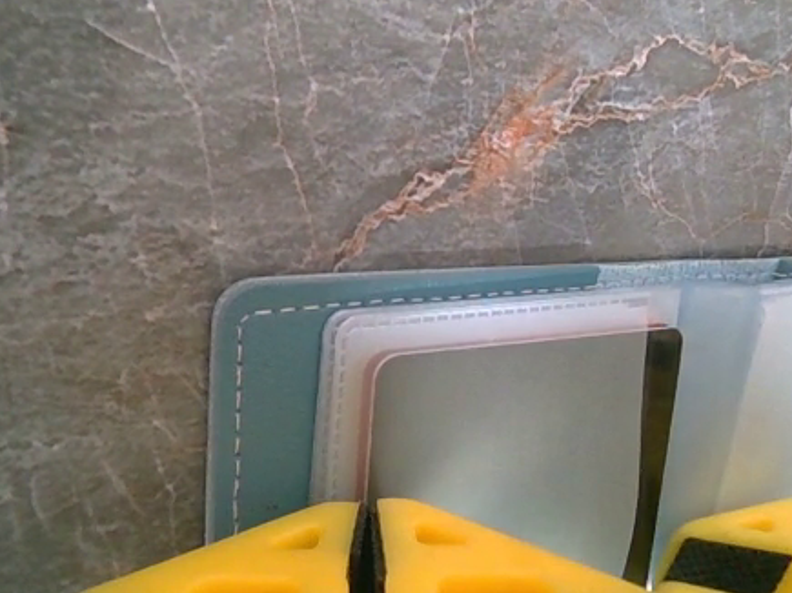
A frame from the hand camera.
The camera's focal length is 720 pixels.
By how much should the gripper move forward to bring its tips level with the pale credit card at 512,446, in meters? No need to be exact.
about 0.01 m
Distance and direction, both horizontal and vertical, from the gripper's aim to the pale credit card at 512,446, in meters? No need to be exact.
right 0.02 m, then up 0.01 m
